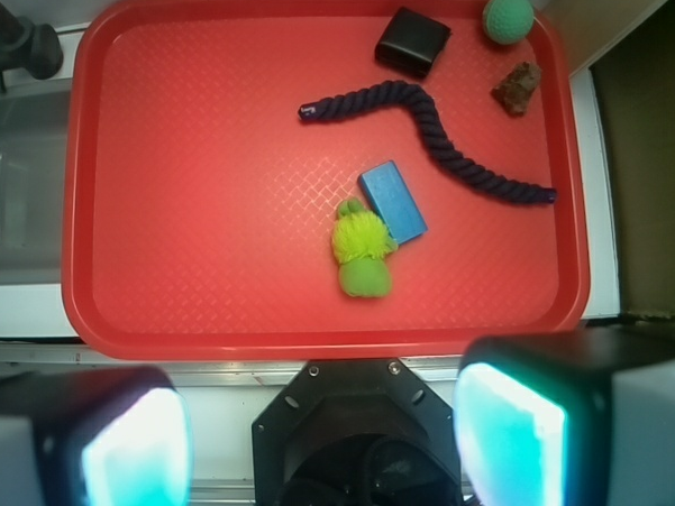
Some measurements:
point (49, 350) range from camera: 276 mm
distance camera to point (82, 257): 276 mm
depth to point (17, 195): 285 mm
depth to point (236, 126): 299 mm
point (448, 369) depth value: 290 mm
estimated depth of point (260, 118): 301 mm
